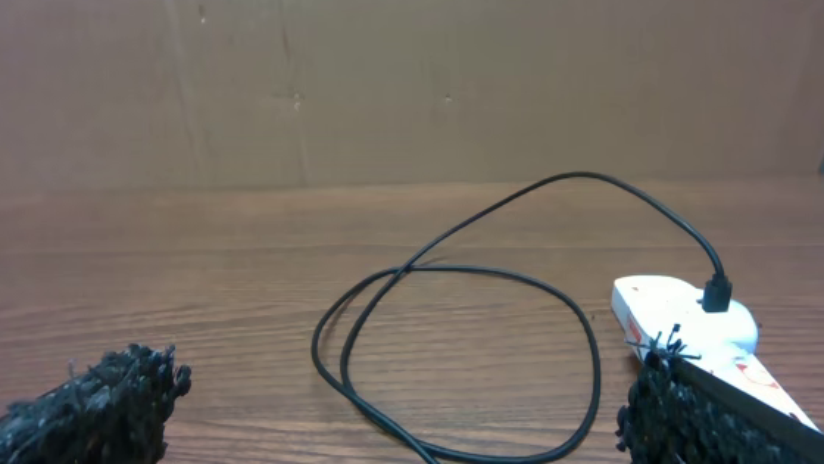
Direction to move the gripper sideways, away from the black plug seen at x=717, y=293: left.
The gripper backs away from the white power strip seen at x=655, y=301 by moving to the left.
